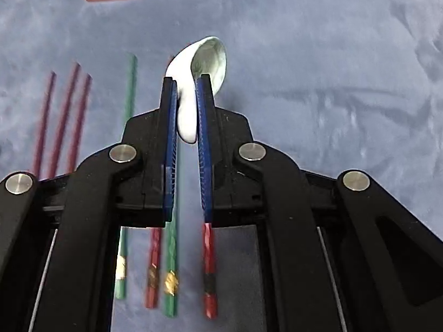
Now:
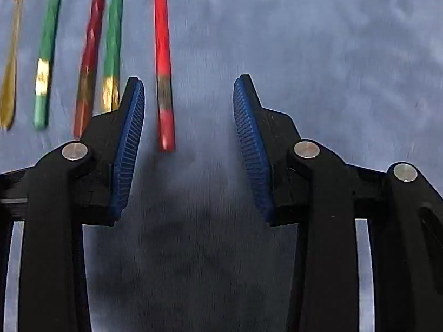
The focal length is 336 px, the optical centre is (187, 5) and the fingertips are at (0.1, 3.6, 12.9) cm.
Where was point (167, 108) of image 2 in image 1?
[212, 293]
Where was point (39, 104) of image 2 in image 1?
[118, 284]
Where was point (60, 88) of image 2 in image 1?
[133, 272]
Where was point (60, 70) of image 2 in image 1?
[132, 260]
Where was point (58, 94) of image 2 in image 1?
[132, 276]
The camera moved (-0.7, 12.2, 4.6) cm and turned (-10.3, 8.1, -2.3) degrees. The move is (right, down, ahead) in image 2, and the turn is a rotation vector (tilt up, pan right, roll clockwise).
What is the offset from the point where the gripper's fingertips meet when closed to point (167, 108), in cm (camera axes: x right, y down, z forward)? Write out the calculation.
Match in image 1: (212, 293)
Lens distortion: too large to triangulate
Depth by eye ≈ 16.5 cm
Right of the camera ≈ -1.0 cm
Down from the camera ≈ 5.3 cm
From the fingertips = (right, down, depth) - fingertips = (-1.0, 5.3, 16.5) - (0.1, 3.6, 12.9) = (-1.1, 1.7, 3.6) cm
Between the fingers? no
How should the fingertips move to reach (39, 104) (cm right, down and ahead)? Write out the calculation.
Match in image 1: (118, 284)
Lens distortion: too large to triangulate
Depth by eye ≈ 16.9 cm
Right of the camera ≈ -8.3 cm
Down from the camera ≈ 5.6 cm
From the fingertips = (right, down, depth) - fingertips = (-8.3, 5.6, 16.9) - (0.1, 3.6, 12.9) = (-8.4, 2.0, 4.0) cm
Between the fingers? no
